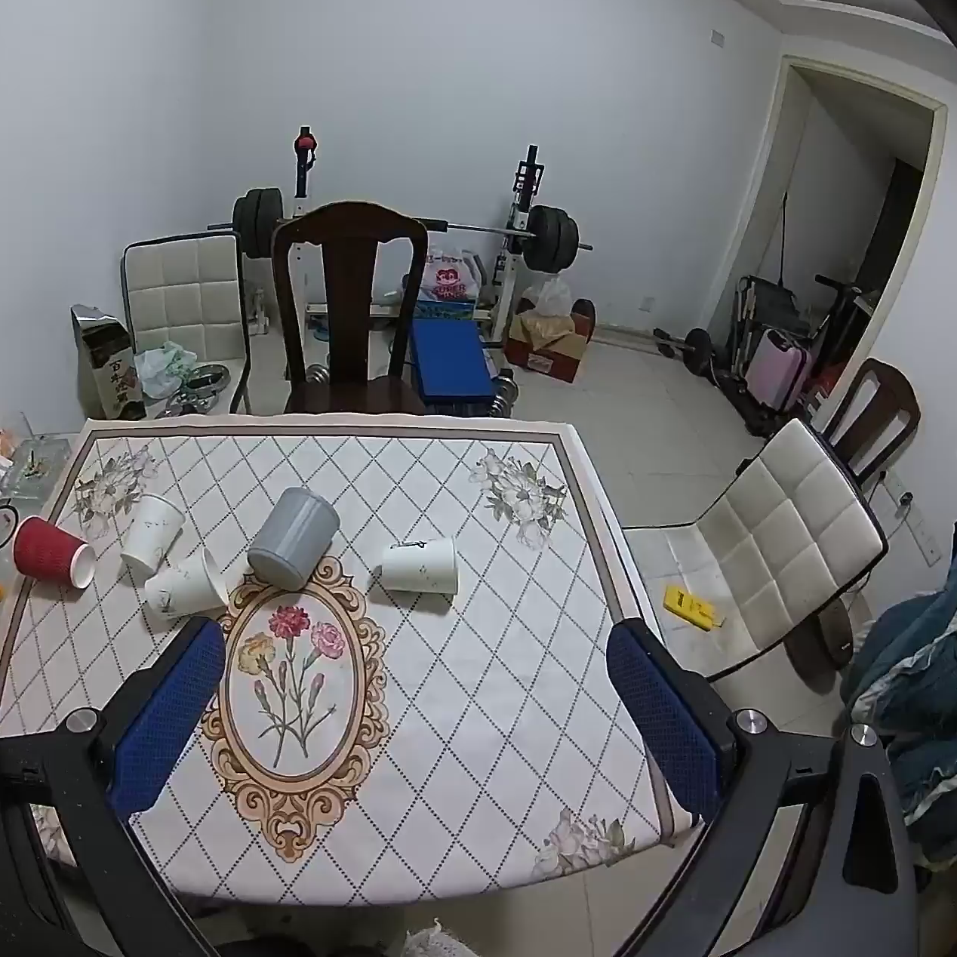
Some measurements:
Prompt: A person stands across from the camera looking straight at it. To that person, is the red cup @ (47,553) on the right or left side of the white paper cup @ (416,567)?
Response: right

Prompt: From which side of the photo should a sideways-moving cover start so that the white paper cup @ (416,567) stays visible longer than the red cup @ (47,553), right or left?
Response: left

